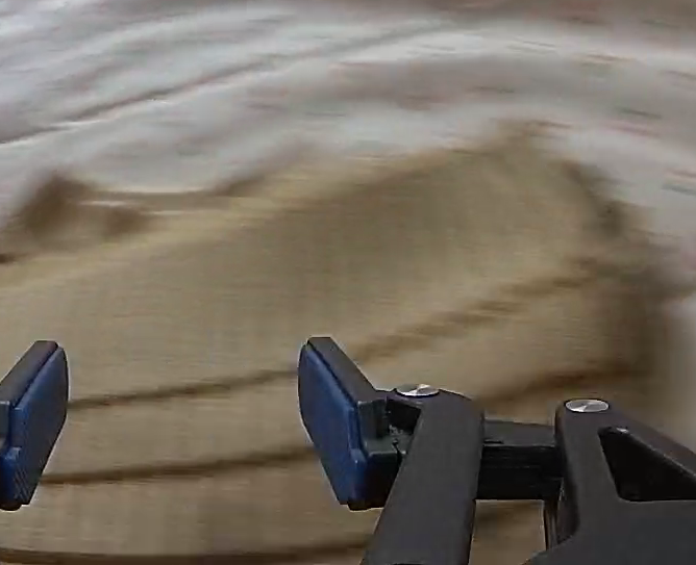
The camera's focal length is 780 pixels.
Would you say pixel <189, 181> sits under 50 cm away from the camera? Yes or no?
yes
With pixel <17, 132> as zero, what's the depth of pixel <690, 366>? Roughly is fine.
-19 cm
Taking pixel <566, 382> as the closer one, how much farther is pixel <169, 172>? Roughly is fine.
15 cm
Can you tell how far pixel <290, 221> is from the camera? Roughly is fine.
28 cm
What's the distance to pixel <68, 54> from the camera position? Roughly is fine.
45 cm
